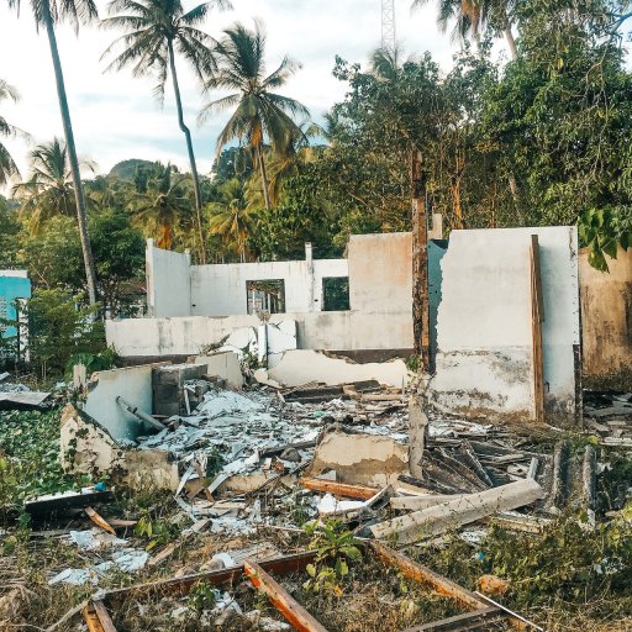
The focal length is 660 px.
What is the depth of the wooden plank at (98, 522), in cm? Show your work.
Opposite edges: (85, 507), (114, 534)
Actual size: about 34.3 cm
Size in the image = sqrt((114 - 85)^2 + (534 - 507)^2) = 40 px
Distance from the camera = focal length * actual size / size in the image = 660 * 34.3 / 40 = 565.9 cm
